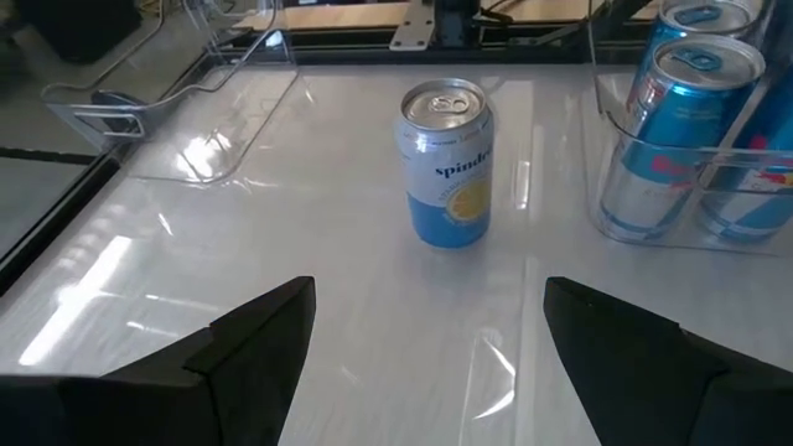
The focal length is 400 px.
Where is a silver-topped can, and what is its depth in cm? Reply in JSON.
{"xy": [444, 122], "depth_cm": 24.5}
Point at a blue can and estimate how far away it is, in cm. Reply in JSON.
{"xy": [709, 67], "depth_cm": 21.6}
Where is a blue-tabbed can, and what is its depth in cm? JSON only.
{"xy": [725, 22], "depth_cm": 24.4}
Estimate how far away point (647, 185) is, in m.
0.264
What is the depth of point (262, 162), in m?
0.443
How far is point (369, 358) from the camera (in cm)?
28.8
